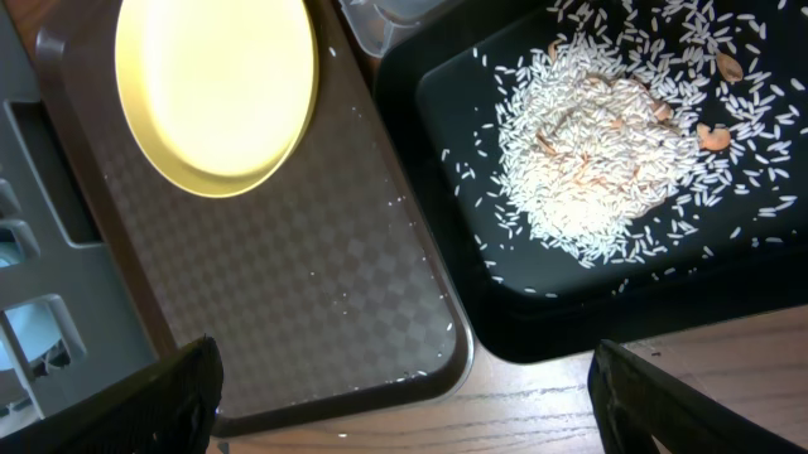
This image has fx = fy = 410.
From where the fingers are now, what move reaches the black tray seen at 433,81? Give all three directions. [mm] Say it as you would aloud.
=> Right nineteen millimetres, up forty-seven millimetres, forward one hundred ninety-five millimetres.
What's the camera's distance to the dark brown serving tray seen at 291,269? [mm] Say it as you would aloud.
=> Three hundred eighteen millimetres.
